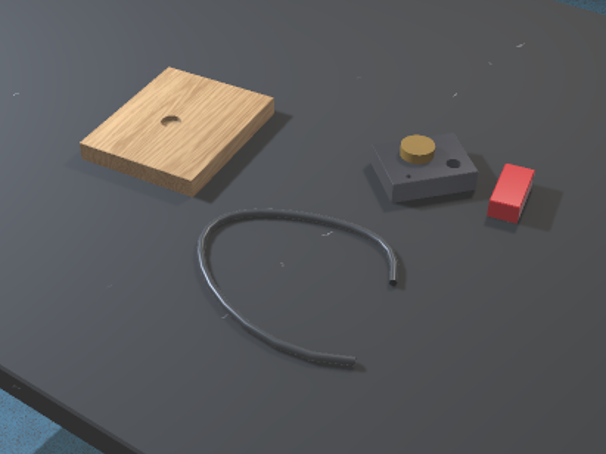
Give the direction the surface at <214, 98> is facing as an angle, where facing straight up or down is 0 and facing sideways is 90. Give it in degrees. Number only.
0
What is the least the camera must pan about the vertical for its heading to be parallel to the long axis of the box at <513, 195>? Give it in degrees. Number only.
22
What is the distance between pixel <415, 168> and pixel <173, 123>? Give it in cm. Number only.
22.5
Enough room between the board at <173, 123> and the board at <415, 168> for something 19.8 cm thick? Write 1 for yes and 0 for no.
0
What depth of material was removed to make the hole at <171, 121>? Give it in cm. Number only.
0.5
